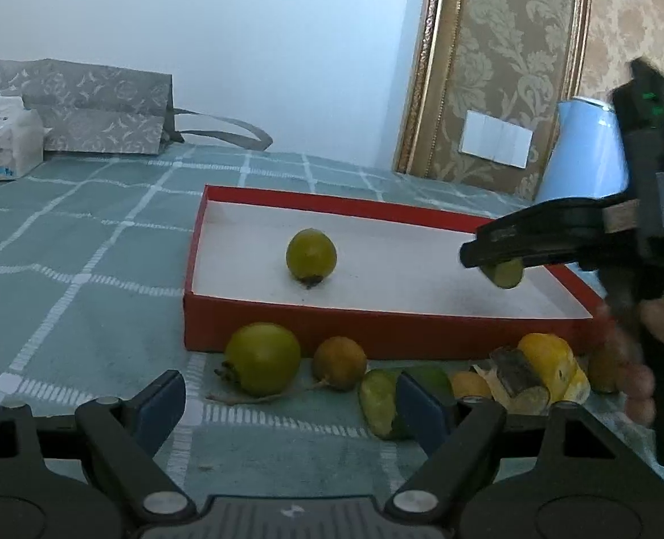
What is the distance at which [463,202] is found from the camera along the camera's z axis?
2.107ft

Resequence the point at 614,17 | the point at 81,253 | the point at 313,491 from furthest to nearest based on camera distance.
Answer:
the point at 614,17 → the point at 81,253 → the point at 313,491

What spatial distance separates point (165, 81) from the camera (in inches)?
19.61

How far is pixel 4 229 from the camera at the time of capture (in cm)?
27.9

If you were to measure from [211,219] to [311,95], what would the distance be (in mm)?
556

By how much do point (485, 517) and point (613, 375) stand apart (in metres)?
0.252

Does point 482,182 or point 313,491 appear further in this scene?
point 482,182

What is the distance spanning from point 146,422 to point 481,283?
31.9 cm

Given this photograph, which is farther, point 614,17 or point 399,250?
point 614,17

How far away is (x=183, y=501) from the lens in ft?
0.190

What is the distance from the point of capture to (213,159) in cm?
58.1

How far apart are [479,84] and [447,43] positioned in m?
0.108

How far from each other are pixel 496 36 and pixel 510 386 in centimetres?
79.6

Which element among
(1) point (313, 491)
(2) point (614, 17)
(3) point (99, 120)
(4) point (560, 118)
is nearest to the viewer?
(1) point (313, 491)

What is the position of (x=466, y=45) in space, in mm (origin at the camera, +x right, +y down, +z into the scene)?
(273, -439, 732)

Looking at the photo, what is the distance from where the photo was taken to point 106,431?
0.250 ft

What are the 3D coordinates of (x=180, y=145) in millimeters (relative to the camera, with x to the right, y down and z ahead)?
(-235, -196, 621)

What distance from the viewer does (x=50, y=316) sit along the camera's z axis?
20.3cm

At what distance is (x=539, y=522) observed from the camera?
0.052 metres

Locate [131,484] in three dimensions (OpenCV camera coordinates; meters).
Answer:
(-0.033, 0.037, 0.060)

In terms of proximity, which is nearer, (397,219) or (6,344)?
(6,344)

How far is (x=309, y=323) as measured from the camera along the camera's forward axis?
0.215 meters

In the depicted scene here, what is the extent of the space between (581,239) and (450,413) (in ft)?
0.419
